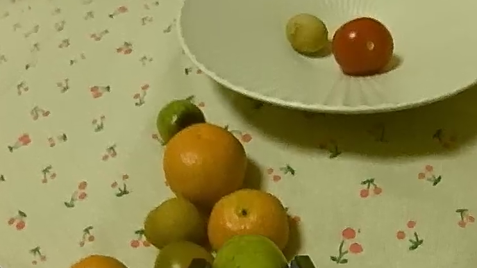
> Once the image is turned upside down by a half-turn rotation, is the red tomato near x=361, y=45 on the right or left of the green lime-like fruit near x=175, y=114?
Left.
> On a mirror-reversed display of this view, which side of the red tomato near x=361, y=45 would the green lime-like fruit near x=175, y=114 show up on, left or right?
Right.
